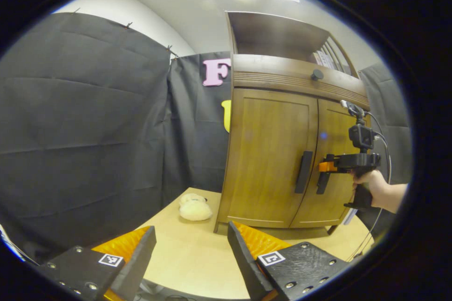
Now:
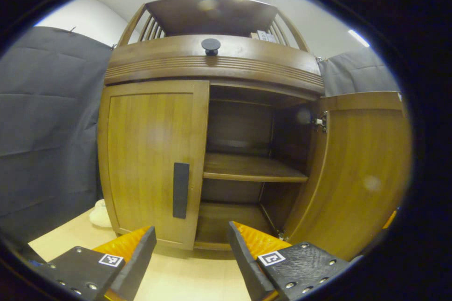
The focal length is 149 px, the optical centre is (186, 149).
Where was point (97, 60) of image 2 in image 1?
[157, 61]
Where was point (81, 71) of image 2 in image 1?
[145, 69]
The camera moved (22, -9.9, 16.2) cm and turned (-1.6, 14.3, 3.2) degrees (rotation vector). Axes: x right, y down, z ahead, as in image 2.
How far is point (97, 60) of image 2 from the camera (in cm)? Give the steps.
In image 1: (157, 61)
Lens distortion: too large to triangulate
Estimated depth ≈ 115.1 cm
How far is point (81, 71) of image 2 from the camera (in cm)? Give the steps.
In image 1: (145, 69)
Lens distortion: too large to triangulate
Estimated depth ≈ 100.2 cm
